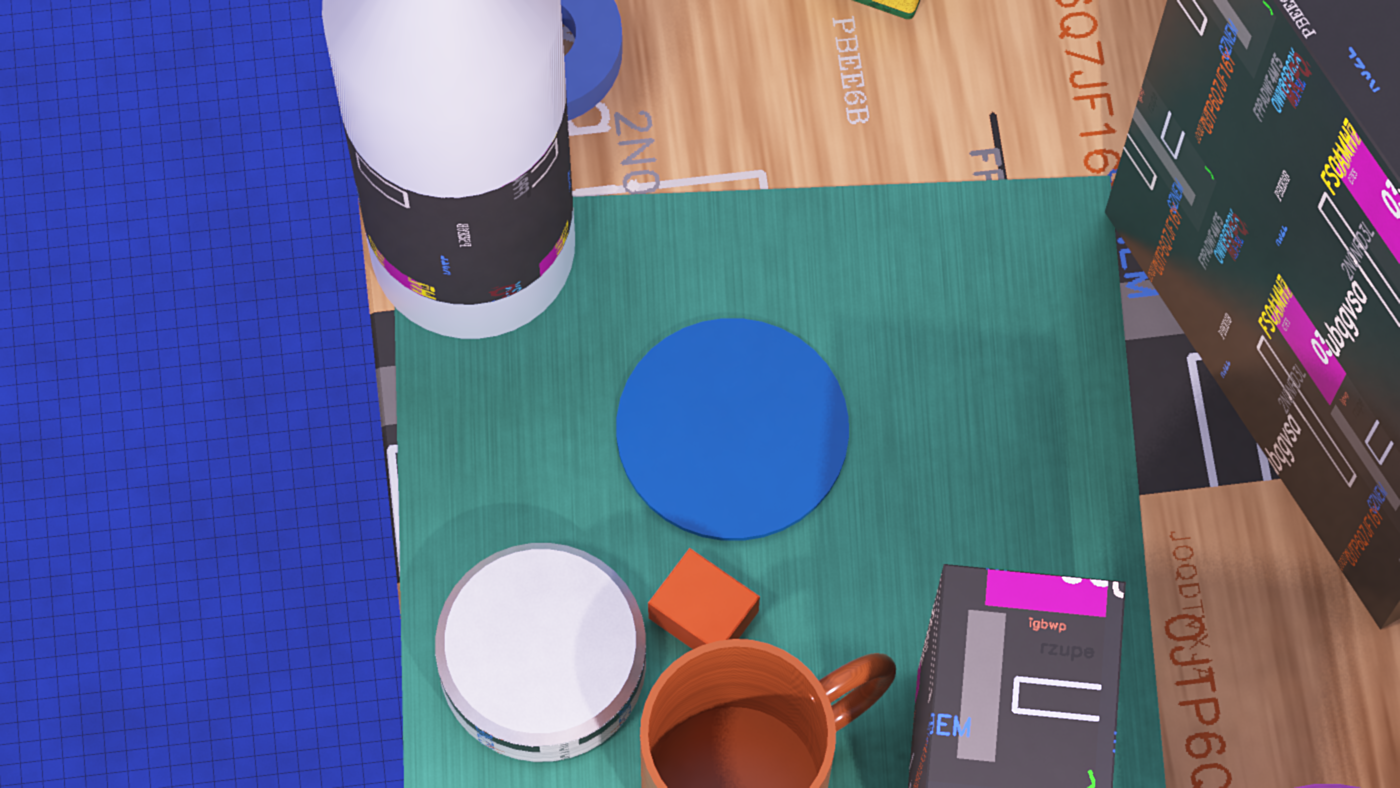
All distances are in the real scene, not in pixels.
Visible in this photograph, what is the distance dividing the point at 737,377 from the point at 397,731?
89.2cm

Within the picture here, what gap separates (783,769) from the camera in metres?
1.489

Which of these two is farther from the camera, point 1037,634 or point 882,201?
point 882,201

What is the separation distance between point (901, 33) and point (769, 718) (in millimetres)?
316

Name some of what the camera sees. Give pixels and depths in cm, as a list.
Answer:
- block [702, 603]: 149.2 cm
- can [541, 652]: 147.3 cm

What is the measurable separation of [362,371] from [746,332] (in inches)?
37.23

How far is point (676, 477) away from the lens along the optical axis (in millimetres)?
1531

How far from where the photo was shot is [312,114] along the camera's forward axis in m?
2.529

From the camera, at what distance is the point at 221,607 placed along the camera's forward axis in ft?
7.905

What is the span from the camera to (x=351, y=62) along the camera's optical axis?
1337 millimetres

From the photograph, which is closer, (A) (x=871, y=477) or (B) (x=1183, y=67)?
(B) (x=1183, y=67)

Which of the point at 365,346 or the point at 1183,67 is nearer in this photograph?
the point at 1183,67

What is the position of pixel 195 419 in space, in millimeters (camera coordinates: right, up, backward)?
(-338, -17, -2453)

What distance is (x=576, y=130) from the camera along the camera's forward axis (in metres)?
1.589

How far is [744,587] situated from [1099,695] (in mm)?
198

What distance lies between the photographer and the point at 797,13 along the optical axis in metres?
1.609

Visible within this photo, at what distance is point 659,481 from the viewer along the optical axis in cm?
153.0

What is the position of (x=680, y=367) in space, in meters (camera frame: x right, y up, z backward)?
(-0.008, 0.011, -1.548)
